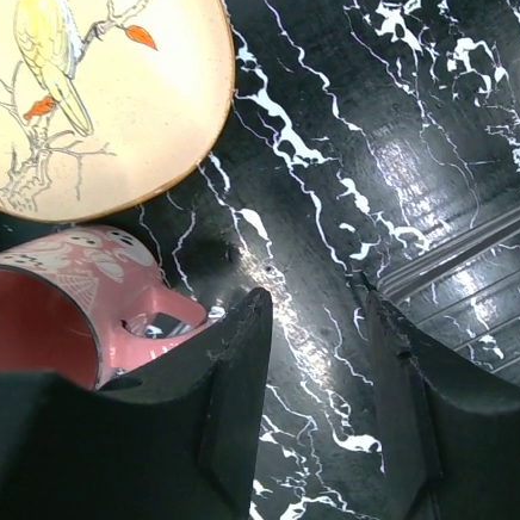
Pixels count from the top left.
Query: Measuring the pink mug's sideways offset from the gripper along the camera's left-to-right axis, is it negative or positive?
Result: negative
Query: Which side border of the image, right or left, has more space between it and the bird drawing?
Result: right
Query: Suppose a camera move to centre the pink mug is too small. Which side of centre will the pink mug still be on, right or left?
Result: left
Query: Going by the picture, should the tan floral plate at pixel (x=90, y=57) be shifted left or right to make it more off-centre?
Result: left
